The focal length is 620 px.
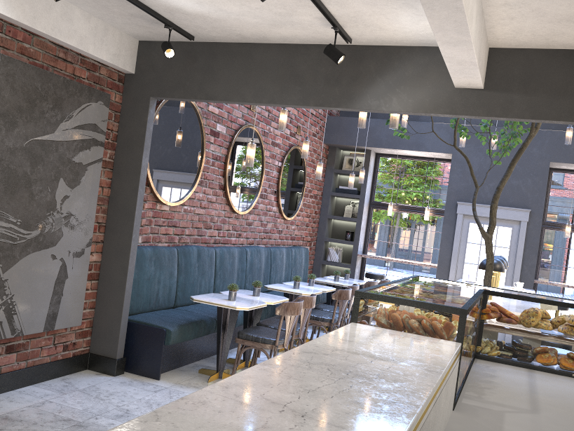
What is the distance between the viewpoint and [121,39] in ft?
17.5

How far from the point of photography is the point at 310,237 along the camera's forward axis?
1110cm

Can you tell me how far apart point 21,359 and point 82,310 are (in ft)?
2.27

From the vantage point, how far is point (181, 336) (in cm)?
569

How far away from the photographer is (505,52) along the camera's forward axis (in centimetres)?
447

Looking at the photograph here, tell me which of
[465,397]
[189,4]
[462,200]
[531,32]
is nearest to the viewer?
[465,397]

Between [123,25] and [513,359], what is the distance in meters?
3.92

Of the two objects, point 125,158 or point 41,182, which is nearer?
point 41,182

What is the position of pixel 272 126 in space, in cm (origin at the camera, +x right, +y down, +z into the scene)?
(-20, -128, 892)

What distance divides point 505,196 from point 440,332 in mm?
7846

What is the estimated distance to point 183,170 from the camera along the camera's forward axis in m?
6.72

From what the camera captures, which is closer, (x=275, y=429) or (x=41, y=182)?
(x=275, y=429)

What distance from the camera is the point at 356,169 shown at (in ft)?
38.3

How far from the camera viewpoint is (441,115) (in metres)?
4.67

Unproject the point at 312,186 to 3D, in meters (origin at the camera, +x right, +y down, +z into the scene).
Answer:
(0.45, -0.52, 10.91)

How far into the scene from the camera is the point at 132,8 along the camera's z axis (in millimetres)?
4639

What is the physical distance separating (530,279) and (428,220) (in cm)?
198

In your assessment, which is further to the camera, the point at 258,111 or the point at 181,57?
the point at 258,111

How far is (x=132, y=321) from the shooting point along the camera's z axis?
5.69m

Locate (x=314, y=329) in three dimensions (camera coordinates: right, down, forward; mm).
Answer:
(337, 1404, 7681)

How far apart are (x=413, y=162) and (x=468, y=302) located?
335 inches

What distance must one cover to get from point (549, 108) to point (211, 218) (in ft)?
13.9

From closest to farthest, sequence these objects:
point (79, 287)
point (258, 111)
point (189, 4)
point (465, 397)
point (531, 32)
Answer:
point (465, 397)
point (531, 32)
point (189, 4)
point (79, 287)
point (258, 111)
